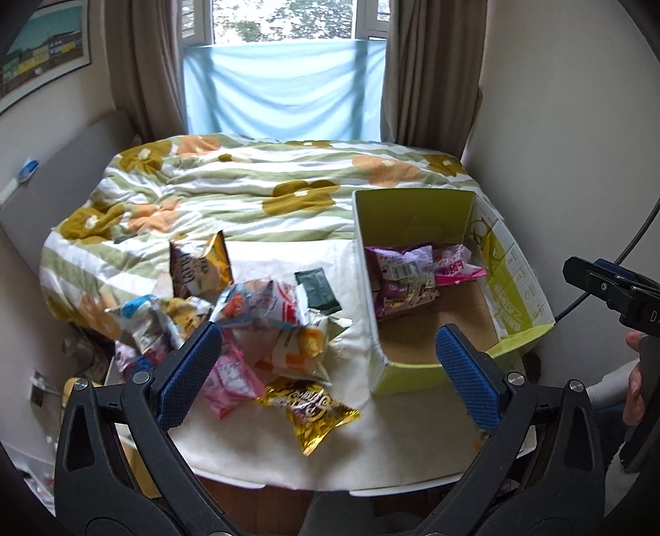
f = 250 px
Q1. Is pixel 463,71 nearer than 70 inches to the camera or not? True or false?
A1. True

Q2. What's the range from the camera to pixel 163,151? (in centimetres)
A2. 102.8 centimetres, roughly.

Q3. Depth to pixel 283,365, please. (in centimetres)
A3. 30.7 centimetres.

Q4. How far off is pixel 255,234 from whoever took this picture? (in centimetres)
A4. I'd estimate 78.6 centimetres.

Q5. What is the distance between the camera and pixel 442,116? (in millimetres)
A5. That's 1234 millimetres.

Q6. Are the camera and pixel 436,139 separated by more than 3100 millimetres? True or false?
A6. False

